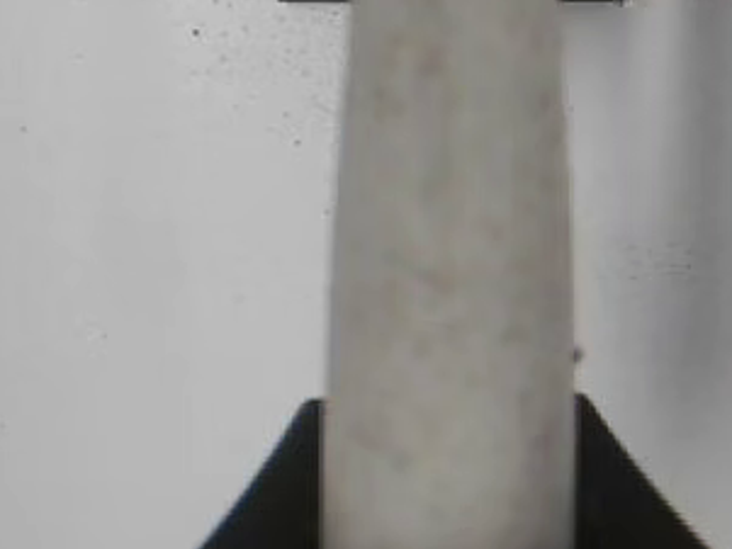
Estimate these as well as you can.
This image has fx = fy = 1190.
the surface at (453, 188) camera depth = 8.1cm
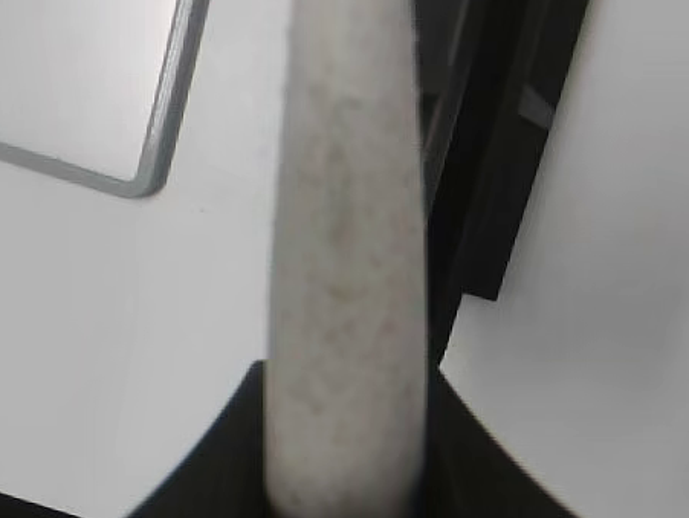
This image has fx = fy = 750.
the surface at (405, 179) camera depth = 8.5cm
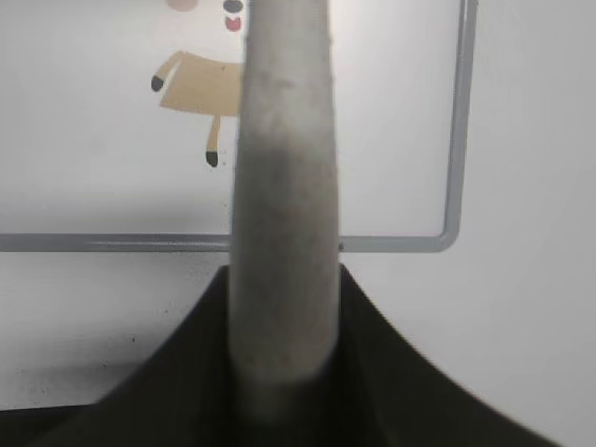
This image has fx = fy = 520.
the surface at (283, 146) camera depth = 8.0cm
